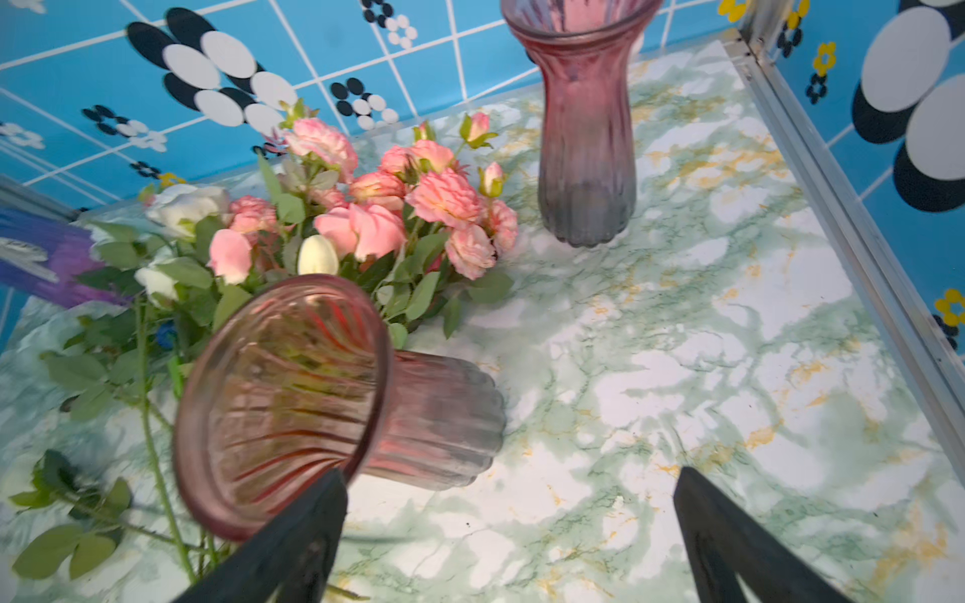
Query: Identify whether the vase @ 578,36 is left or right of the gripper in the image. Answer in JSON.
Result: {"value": "right"}
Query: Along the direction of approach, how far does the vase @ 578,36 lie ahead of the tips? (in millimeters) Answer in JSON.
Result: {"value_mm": 160}
